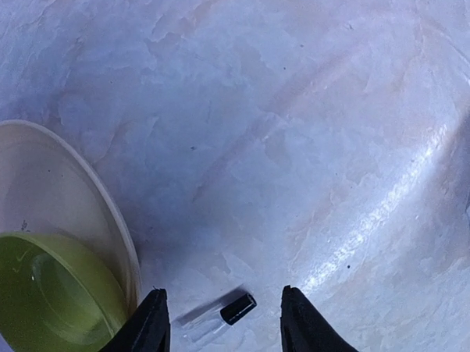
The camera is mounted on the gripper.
Which way along the left-right axis of the frame is the hand from the green bowl at (x=40, y=289)?
right

gripper too close to the cream plate at (x=56, y=188). which way should it move sideways, left or right?
right

In the picture, would the tiny pin be moved right or left to get to the cream plate at (x=56, y=188)?
left

Does a forward translation of 2 centimeters leave the gripper's fingertips short of the point level with the tiny pin? (Y/N)
Y

On screen, relative to the cream plate at (x=56, y=188), is the tiny pin up or down?
down

